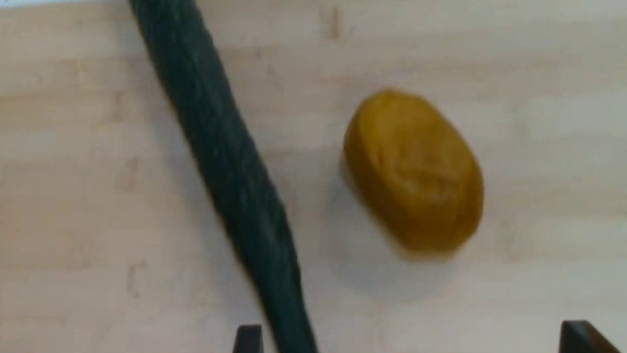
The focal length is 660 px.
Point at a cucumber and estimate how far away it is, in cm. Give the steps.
Position in the image: (185, 58)
Endpoints: (206, 185), (262, 162)
Apparent size = sqrt((262 - 206)^2 + (185 - 162)^2) = 61 px
Actual size ≈ 3.7 cm
Depth = focal length * actual size / apparent size = 660 * 3.7 / 61 = 40.0 cm
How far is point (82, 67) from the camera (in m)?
0.468
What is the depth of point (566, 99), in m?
0.404
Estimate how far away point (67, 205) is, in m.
0.434
